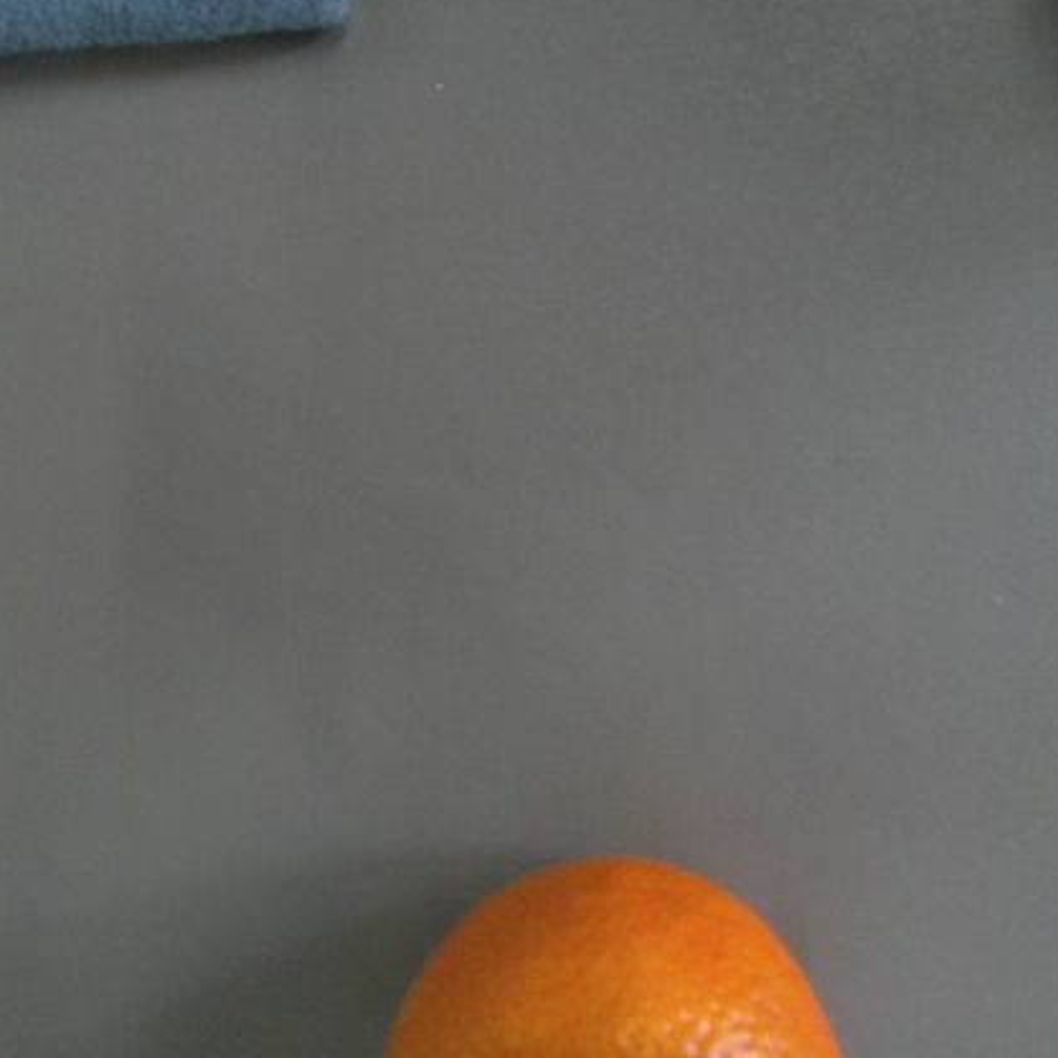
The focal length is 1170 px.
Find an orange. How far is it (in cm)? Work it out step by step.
Location: (600, 957)
Opposite edges: (432, 957), (792, 957)
Size in pixels = 792 - 432 = 360 px
Physical size ≈ 5.7 cm
Distance from the camera = focal length × physical size / size in pixels = 1170 × 5.7 / 360 = 18.5 cm
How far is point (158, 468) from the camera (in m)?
0.218
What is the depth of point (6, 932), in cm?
22.1
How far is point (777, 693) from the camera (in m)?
0.209
